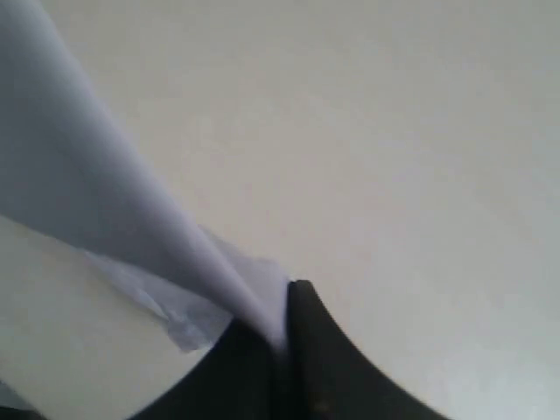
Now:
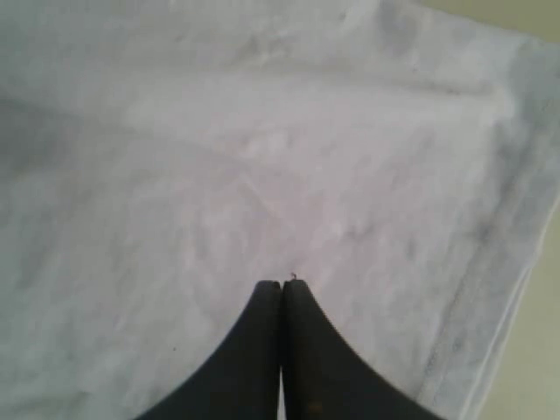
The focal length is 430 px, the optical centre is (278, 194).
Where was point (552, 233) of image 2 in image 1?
[437, 110]
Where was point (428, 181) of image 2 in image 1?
[388, 64]
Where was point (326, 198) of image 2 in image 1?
[339, 52]
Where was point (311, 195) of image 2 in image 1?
[332, 48]
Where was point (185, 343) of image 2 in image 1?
[249, 95]
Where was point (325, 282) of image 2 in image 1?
[327, 93]
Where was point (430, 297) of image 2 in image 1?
[375, 120]
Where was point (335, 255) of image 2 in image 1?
[336, 82]
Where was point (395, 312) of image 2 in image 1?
[357, 121]
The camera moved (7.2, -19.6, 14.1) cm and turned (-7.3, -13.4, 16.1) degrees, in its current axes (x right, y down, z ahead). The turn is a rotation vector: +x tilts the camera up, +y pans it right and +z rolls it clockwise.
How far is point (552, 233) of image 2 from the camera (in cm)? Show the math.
Match in image 1: (437, 110)
Lens distortion: small
Without the rotation = (437, 110) rotated by (7.3, 13.4, -16.1) degrees = (529, -26)
Disparity in y = -26 - 233 = -259 px
Pixels from centre = -26 - 194 = -220 px
Depth = (focal length * move down - pixels from centre * move ahead) / disparity = (430 * (-19.6) - (-220) * 14.1) / (-259) = (-8428 - (-3102)) / (-259) = -5326 / (-259) = 20.6 cm
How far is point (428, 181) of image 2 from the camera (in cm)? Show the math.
Match in image 1: (388, 64)
Lens distortion: small
Without the rotation = (388, 64) rotated by (7.3, 13.4, -16.1) degrees = (456, -57)
Disparity in y = -57 - 181 = -238 px
Pixels from centre = -57 - 194 = -251 px
Depth = (focal length * move down - pixels from centre * move ahead) / disparity = (430 * (-19.6) - (-251) * 14.1) / (-238) = (-8428 - (-3539.1)) / (-238) = -4888.9 / (-238) = 20.5 cm
